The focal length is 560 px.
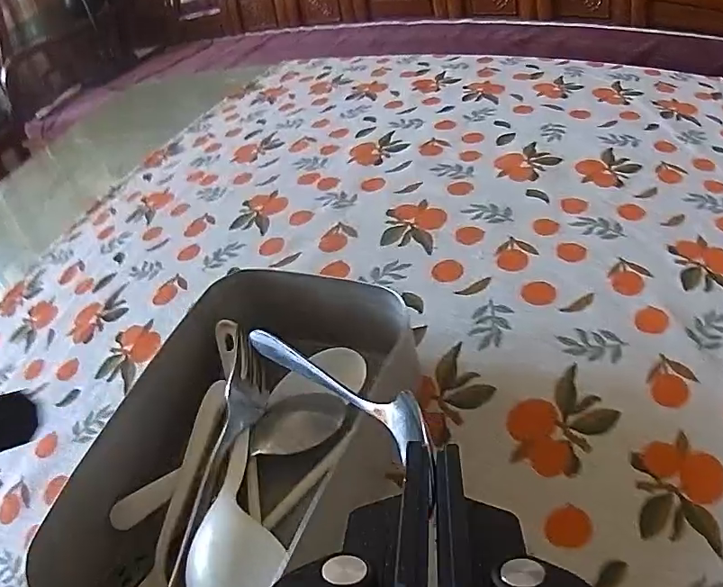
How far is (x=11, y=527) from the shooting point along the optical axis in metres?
0.274

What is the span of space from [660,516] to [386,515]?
17.5 centimetres

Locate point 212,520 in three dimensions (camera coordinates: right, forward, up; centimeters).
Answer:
(-6.5, 21.6, -9.5)

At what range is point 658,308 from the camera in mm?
291

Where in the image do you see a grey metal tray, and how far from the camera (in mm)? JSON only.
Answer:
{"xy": [138, 402], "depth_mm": 261}

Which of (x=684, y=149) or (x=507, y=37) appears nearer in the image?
(x=684, y=149)

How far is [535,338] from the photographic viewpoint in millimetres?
296

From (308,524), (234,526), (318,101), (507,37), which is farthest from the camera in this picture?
(507,37)

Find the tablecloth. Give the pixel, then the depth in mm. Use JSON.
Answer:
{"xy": [705, 303], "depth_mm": 285}

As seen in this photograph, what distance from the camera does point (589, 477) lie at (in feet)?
0.747

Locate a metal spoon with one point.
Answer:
(318, 371)

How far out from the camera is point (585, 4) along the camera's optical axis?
1.063m

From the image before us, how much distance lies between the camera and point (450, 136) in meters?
0.494

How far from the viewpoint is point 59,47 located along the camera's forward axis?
59.89 inches

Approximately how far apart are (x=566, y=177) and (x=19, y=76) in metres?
1.741

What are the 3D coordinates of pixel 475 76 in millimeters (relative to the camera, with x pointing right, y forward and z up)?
(127, 603, 255)

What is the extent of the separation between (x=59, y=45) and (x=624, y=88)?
174.4 centimetres

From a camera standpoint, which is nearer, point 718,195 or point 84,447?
point 84,447

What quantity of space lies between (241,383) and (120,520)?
0.097m

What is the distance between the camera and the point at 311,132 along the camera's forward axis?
22.26 inches
